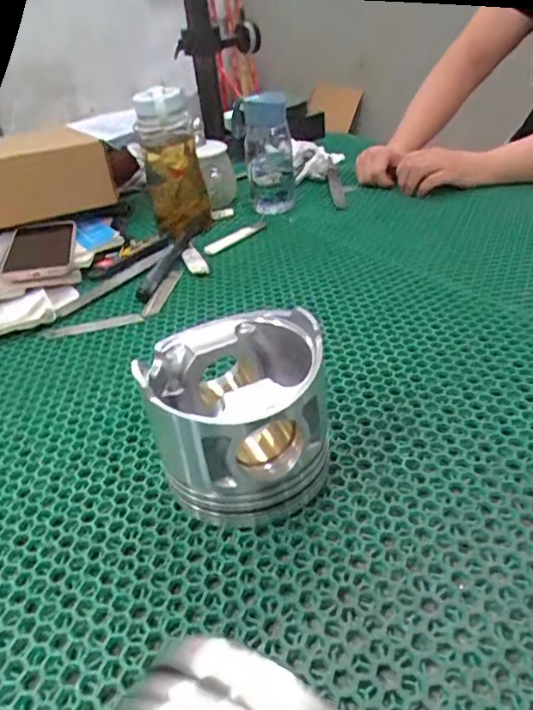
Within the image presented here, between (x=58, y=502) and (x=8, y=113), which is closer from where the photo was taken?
(x=58, y=502)

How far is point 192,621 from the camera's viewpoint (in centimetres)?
29.5

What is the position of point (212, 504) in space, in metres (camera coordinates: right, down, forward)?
(-0.033, 0.091, 0.336)

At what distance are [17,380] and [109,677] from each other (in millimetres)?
304

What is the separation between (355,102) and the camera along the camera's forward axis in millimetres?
1542

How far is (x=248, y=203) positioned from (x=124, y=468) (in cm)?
49.7

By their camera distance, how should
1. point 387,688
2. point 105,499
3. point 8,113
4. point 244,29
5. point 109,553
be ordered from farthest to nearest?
1. point 8,113
2. point 244,29
3. point 105,499
4. point 109,553
5. point 387,688

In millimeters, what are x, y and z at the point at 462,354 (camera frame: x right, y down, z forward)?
(164, 0, 462)

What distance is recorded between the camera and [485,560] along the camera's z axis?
0.31m

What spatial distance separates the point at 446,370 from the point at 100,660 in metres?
0.32

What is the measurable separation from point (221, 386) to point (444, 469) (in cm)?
16.0

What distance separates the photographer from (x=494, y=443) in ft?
1.23

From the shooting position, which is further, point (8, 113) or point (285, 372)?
point (8, 113)

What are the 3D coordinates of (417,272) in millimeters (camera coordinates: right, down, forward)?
(162, -89, 590)

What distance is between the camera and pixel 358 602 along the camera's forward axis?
0.968 ft

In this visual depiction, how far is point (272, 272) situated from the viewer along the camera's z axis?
0.62 meters

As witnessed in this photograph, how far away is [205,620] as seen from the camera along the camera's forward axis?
0.968ft

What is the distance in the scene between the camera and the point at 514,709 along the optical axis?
0.25 metres

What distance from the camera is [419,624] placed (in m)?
0.28

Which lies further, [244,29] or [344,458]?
[244,29]

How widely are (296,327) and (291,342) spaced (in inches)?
0.59

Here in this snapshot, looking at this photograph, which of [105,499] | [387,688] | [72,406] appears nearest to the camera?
[387,688]

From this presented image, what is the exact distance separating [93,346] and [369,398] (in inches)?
10.72
